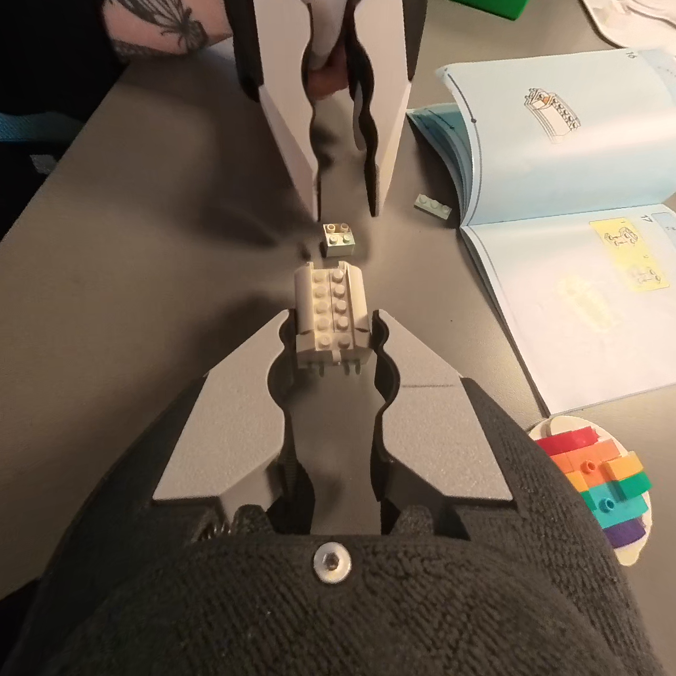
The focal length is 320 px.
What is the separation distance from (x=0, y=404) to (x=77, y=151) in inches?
6.20

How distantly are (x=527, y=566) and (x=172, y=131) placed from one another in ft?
0.915

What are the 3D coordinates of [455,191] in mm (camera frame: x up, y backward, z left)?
(103, -226, -82)

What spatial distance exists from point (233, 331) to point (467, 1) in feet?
1.406

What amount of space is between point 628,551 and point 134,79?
40.1 cm

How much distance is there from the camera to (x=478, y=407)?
0.276ft

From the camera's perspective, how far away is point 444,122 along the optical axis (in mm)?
220

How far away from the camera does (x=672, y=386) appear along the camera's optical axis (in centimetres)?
18.2

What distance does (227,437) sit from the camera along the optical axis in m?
0.075

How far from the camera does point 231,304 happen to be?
0.170 m

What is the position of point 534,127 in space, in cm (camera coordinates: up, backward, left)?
(12.8, -19.8, -12.0)

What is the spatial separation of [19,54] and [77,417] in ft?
0.923

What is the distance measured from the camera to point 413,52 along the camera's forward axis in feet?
0.523

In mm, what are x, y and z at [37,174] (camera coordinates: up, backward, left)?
(115, -224, 212)

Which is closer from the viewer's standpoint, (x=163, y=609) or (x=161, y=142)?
(x=163, y=609)

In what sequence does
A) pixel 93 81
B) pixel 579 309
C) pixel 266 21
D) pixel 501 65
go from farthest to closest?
1. pixel 93 81
2. pixel 501 65
3. pixel 579 309
4. pixel 266 21

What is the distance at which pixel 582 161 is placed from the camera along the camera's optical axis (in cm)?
20.4

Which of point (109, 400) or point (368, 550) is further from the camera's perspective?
point (109, 400)

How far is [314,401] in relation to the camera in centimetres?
15.5

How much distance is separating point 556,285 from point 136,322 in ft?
0.795

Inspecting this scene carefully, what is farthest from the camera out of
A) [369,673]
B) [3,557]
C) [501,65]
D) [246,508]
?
[501,65]

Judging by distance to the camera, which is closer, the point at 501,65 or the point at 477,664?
the point at 477,664

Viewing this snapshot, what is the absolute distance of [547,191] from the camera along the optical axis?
0.685ft
